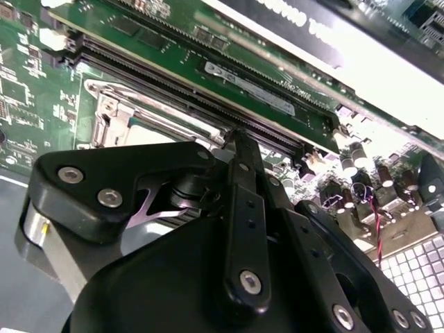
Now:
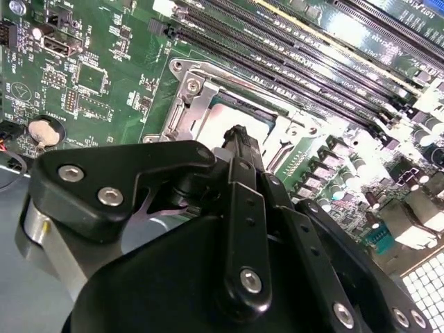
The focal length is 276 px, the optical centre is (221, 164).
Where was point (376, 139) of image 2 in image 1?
[293, 169]
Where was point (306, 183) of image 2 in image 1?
hidden
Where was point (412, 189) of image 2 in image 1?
[338, 212]
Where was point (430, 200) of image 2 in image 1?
[353, 224]
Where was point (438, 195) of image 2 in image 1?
[362, 221]
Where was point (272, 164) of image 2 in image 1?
hidden
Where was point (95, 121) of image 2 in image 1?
[29, 127]
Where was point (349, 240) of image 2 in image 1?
on the gripper
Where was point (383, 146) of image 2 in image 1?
[300, 178]
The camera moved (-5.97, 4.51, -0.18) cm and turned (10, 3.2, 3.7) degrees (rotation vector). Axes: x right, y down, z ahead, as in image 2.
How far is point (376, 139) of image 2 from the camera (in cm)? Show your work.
Match in image 1: (293, 169)
Lens distortion: small
With the camera's turn undone = (293, 169) rotated by (-10, -3.2, -3.7) degrees = (280, 213)
Shift in x = 280 - 376 = -96 px
Pixels from centre = 280 - 221 = 59 px
Depth = (focal length * move right - pixels from centre * move ahead) / shift = (276 * (-5.97) - 59 * (-0.18)) / (-96) = (-1647.72 - (-10.62)) / (-96) = -1637.1 / (-96) = 17.1 cm
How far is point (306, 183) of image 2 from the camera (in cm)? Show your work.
Match in image 1: hidden, so can't triangulate
Estimated depth ≈ 19.9 cm
